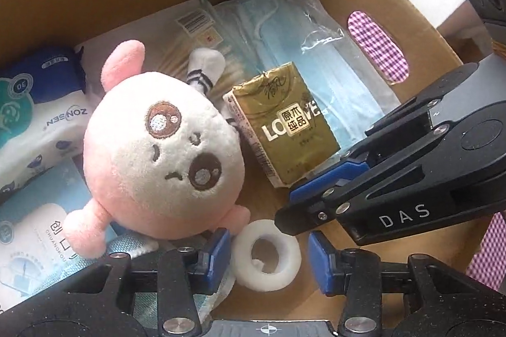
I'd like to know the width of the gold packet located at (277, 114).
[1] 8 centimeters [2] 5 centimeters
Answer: [2]
